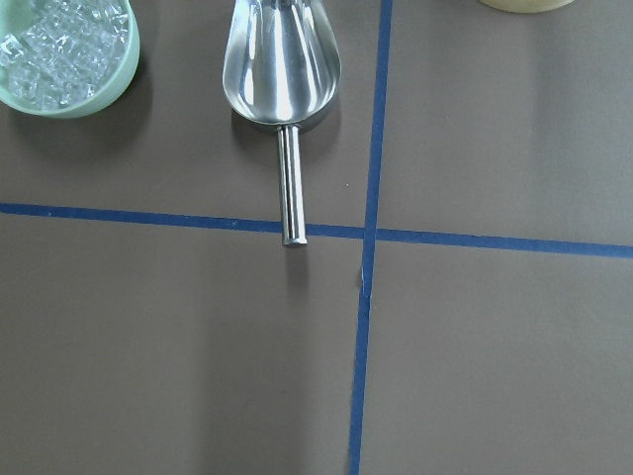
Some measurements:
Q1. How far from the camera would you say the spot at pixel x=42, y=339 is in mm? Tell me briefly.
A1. I'd estimate 401 mm.

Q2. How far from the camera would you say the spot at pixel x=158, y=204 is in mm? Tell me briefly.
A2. I'd estimate 406 mm.

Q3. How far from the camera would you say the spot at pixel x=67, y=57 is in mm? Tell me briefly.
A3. I'd estimate 384 mm.

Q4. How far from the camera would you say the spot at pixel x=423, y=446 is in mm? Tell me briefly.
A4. I'd estimate 373 mm.

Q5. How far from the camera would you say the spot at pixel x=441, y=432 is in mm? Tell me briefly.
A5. I'd estimate 373 mm.

